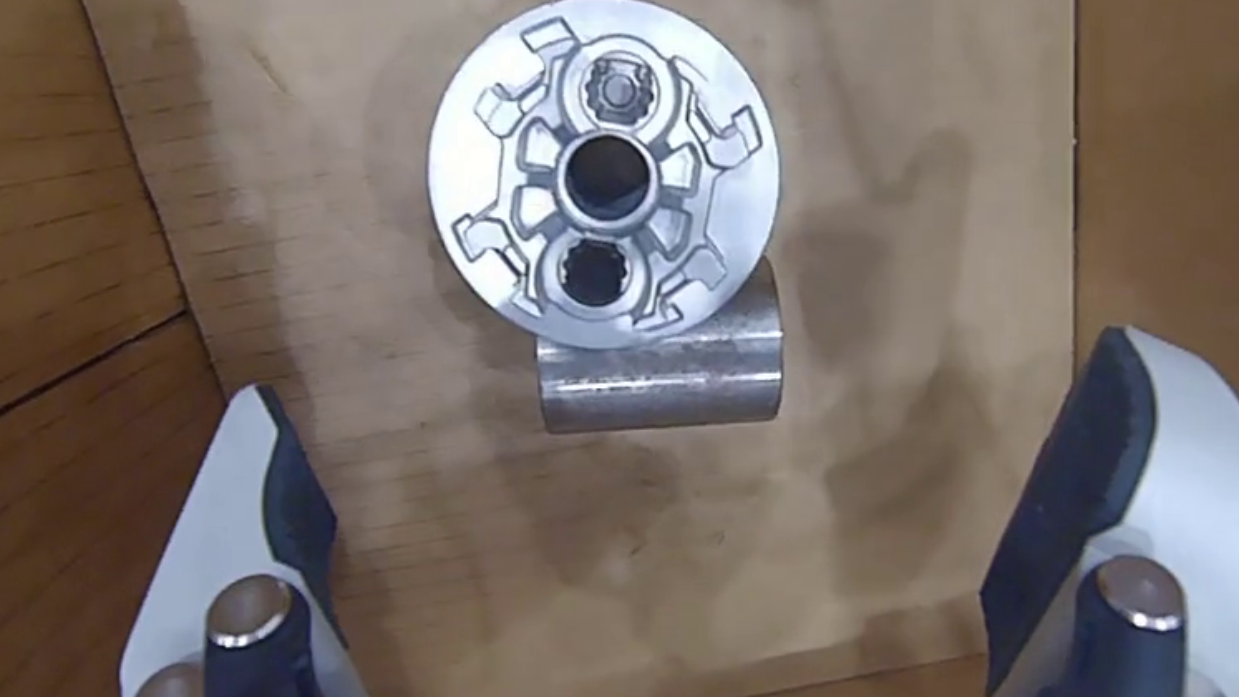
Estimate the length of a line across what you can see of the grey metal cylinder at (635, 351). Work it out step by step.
Real size: about 4.9 cm
Edge pixels: (536, 360), (782, 338)
Size in pixels = sqrt((782 - 536)^2 + (360 - 338)^2) = 247 px
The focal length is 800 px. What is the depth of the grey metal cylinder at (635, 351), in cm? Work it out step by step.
Depth = focal length * real size / size in pixels = 800 * 4.9 / 247 = 15.9 cm
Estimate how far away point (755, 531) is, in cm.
21.4
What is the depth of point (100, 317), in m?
0.153
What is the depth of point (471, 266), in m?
0.135
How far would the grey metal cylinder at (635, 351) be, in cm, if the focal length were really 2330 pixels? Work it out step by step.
Depth = focal length * real size / size in pixels = 2330 * 4.9 / 247 = 46.2 cm
